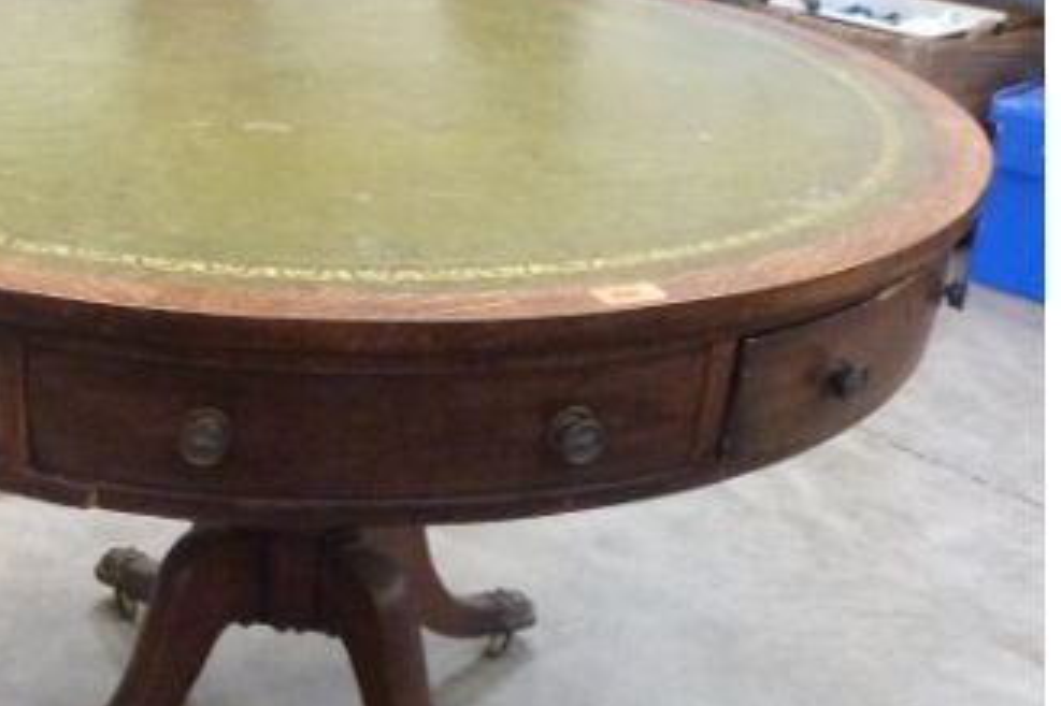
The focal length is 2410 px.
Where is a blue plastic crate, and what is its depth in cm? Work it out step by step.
Position in the image: (1014, 198)
Endpoints: (1007, 291), (1023, 85)
Size in pixels = √((1023 − 1007)² + (291 − 85)²) = 207 px
Physical size ≈ 29.2 cm
Distance = focal length × physical size / size in pixels = 2410 × 29.2 / 207 = 340.0 cm
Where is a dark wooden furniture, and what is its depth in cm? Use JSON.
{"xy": [304, 282], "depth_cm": 173.1}
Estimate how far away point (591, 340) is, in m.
1.723
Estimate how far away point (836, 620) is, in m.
2.649
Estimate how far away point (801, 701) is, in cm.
252.0
